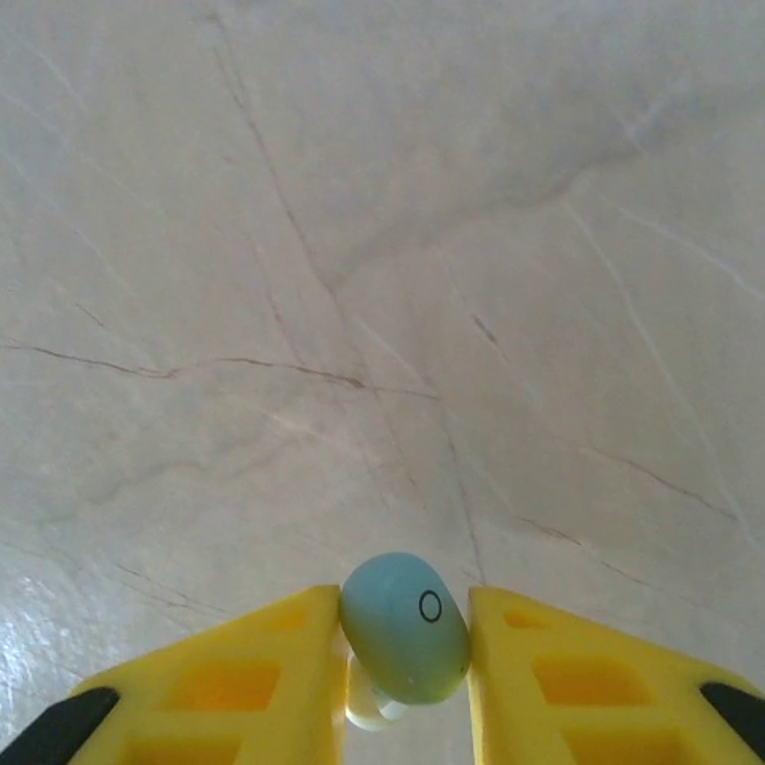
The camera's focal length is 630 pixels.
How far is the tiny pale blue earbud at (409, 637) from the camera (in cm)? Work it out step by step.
Real size ≈ 2.1 cm
Edge pixels: (371, 560), (441, 700)
Size in pixels = √((441 − 371)² + (700 − 560)²) = 157 px
Depth = focal length × real size ÷ size in pixels = 630 × 2.1 ÷ 157 = 8.4 cm
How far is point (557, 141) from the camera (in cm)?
8.3
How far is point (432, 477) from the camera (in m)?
0.106
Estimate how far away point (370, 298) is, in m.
0.098
